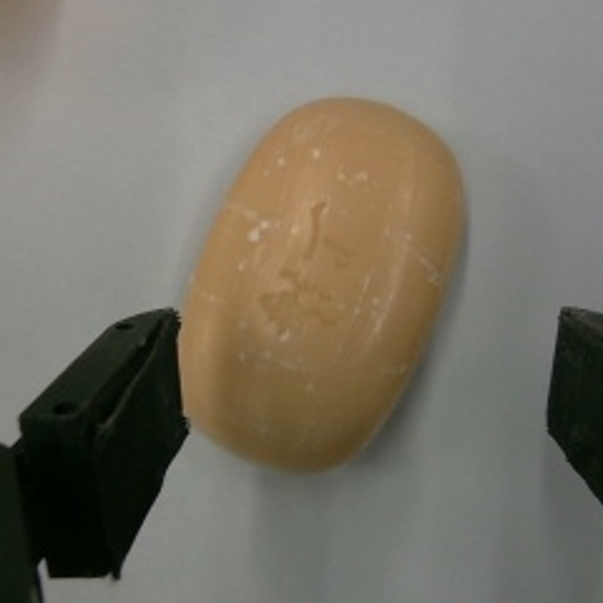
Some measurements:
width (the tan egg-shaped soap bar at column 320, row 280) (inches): 2.1
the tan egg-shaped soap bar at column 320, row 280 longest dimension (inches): 3.5
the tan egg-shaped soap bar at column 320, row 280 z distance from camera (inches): 4.7
